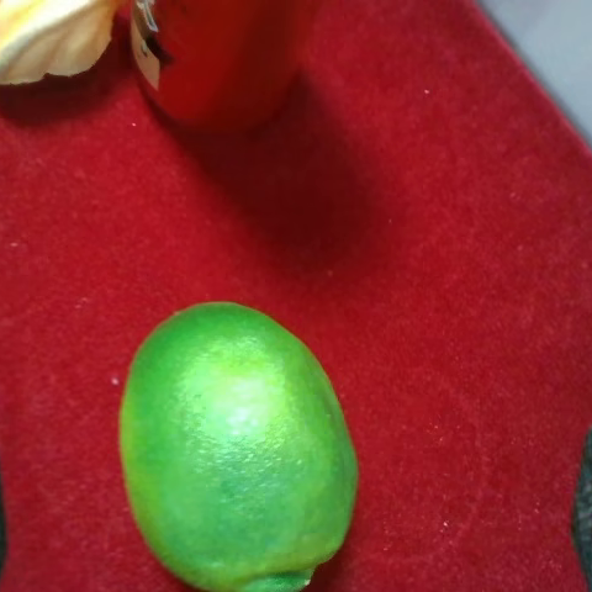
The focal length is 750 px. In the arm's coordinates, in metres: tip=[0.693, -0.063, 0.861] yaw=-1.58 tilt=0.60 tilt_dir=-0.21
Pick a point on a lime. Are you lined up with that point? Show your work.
Lime: pixel (237, 445)
Where the gripper would land if lowered vertically: (231, 470)
Gap right in the image ≈ 0.001 m
Gap up in the image ≈ 0.005 m
Image right, in the arm's axes = (cos(yaw), sin(yaw)) = (cos(-1.58), sin(-1.58)) = (-0.009, -1.000)
Image up, in the arm's axes = (-sin(yaw), cos(yaw)) = (1.000, -0.009)
Move = gap right × image right + gap up × image up = 0.001 × (-0.009, -1.000) + 0.005 × (1.000, -0.009) = (0.005, -0.001) m
Target = tip + move = (0.693, -0.063) + (0.005, -0.001) = (0.698, -0.064) m
Distance to move = √(0.005² + (-0.001)²) = 0.005 m
Lined up (within 0.02 m)? 0.005 < 0.02, so yes
